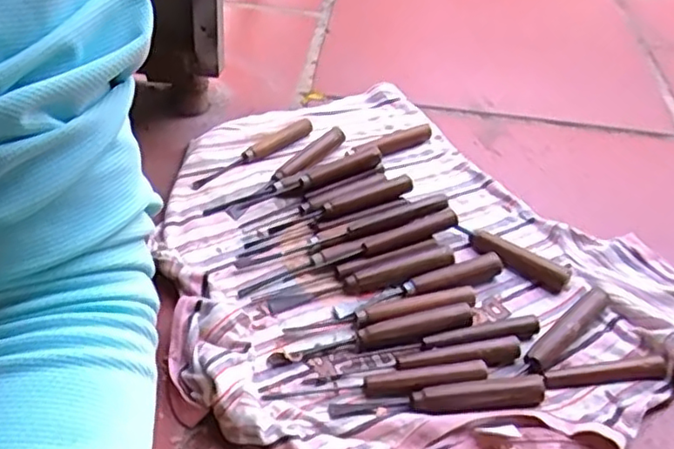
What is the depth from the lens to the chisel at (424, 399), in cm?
51.9
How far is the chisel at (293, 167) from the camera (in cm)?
75.2
